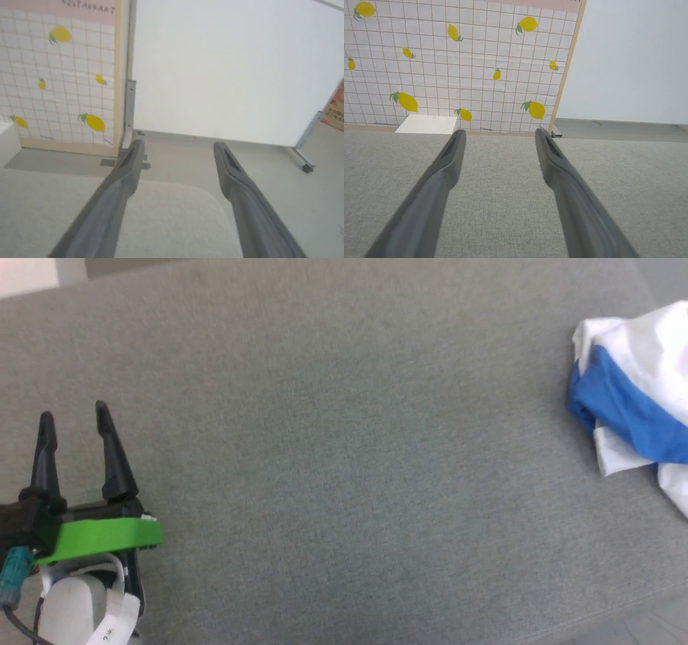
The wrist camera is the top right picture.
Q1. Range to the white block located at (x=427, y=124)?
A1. 72.0 centimeters

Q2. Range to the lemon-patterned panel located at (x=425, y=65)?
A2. 67.0 centimeters

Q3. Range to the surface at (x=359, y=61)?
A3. 61.2 centimeters

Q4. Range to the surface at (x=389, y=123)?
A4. 77.4 centimeters

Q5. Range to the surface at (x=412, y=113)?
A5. 76.6 centimeters

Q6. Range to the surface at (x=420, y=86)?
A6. 71.0 centimeters

